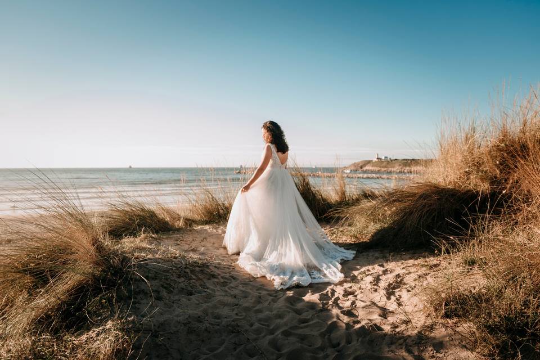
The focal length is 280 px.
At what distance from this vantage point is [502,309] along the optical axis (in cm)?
218

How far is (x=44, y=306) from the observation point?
230cm

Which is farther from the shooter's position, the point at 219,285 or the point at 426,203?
the point at 426,203

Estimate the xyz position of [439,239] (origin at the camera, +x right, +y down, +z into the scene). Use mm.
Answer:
(2437, 861, 4027)

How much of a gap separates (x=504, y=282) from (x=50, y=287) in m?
3.94

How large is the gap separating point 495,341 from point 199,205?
6243 millimetres

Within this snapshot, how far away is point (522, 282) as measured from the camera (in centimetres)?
231

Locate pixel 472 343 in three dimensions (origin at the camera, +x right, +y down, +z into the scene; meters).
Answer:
(1.54, 1.25, 2.14)

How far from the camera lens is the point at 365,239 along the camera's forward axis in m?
5.09

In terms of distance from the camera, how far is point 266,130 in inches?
182

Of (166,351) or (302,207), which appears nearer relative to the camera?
(166,351)

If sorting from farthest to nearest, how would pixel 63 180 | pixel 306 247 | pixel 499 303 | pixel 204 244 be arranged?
pixel 63 180 → pixel 204 244 → pixel 306 247 → pixel 499 303

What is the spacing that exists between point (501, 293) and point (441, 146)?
3771mm

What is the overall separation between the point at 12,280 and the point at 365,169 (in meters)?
28.8

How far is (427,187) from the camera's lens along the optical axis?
4.56 meters

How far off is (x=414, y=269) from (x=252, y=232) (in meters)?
2.44

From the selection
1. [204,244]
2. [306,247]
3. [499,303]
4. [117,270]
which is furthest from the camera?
[204,244]

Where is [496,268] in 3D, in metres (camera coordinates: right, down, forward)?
(2.07, 0.81, 2.57)

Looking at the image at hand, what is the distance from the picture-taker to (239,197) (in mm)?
4855

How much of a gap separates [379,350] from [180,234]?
14.6ft

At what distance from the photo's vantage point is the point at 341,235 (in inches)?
225

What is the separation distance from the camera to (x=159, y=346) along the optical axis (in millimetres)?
2270

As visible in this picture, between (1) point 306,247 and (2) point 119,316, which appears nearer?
(2) point 119,316
